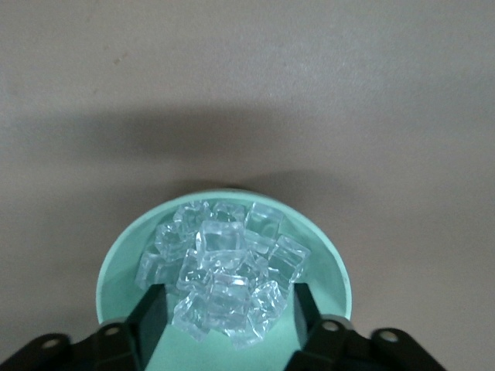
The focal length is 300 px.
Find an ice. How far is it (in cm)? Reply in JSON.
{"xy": [226, 212], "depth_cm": 17.0}
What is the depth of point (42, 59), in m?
0.173
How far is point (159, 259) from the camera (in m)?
0.179
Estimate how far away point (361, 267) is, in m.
0.214
